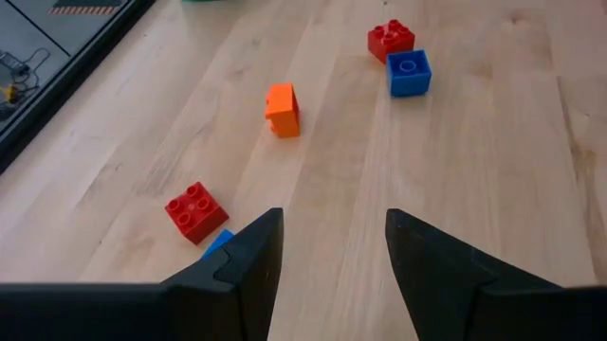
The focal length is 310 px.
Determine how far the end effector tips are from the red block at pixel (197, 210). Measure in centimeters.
about 13.9cm
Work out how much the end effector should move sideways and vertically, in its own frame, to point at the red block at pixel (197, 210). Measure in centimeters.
8.7cm left, 4.3cm down
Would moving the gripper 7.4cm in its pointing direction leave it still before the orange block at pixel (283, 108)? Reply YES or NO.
YES
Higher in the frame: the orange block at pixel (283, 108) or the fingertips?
the orange block at pixel (283, 108)
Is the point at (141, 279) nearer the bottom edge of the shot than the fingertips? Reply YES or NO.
YES
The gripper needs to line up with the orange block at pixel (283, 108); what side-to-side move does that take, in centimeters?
2.9cm left
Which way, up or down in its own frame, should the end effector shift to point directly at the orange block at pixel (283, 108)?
up
